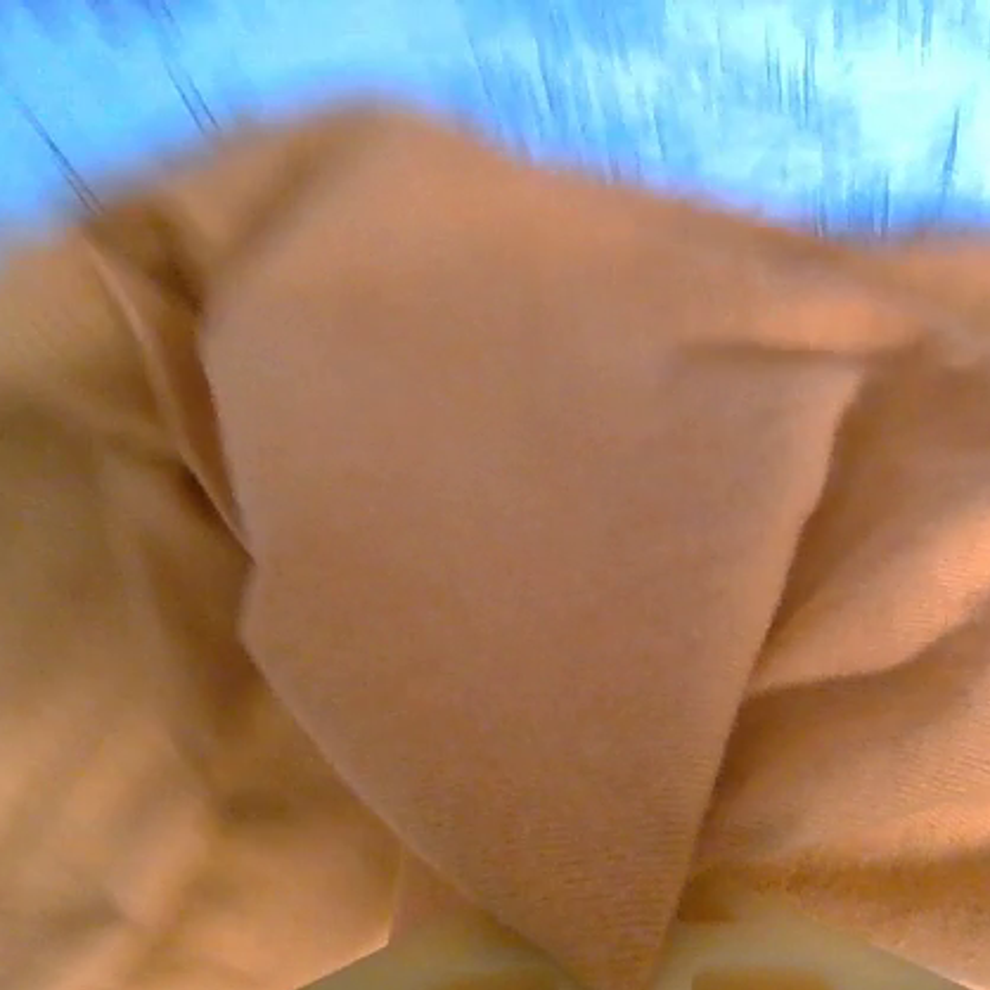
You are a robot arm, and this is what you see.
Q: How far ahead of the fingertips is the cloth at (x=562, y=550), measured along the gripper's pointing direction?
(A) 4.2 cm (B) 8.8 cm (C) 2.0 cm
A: (A)
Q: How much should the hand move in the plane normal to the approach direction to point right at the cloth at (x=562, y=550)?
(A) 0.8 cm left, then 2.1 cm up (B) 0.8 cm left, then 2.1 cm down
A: (A)
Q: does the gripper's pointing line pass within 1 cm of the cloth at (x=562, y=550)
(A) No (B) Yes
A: (A)
